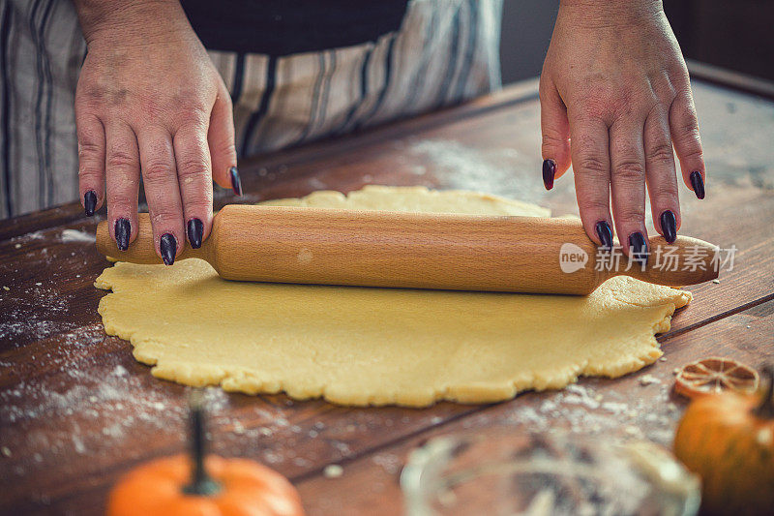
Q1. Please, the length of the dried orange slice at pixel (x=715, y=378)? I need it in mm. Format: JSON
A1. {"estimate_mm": 47}

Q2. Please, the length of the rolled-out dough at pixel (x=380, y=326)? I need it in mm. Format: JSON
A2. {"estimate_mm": 346}

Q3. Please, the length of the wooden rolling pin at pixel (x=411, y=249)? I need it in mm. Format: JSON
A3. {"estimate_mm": 395}

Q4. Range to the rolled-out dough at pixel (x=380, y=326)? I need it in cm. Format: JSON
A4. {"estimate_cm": 68.5}

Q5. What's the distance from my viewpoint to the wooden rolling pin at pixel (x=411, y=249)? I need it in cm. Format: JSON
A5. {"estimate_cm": 70.3}

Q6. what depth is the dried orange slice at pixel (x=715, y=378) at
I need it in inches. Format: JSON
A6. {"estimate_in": 24.8}

